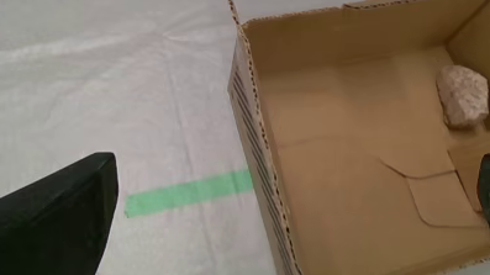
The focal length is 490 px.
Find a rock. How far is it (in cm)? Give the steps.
Pixel: (462, 89)
Endpoints: (440, 96), (488, 96)
Span in the image = 488 - 440 = 48 px
Real span ≈ 4.2 cm
Distance from the camera = focal length * real span / span in the image = 490 * 4.2 / 48 = 42.9 cm
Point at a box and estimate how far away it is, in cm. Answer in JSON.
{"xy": [369, 213], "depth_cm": 41.9}
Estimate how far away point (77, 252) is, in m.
0.088
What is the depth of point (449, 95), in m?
0.453
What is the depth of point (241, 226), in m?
0.408
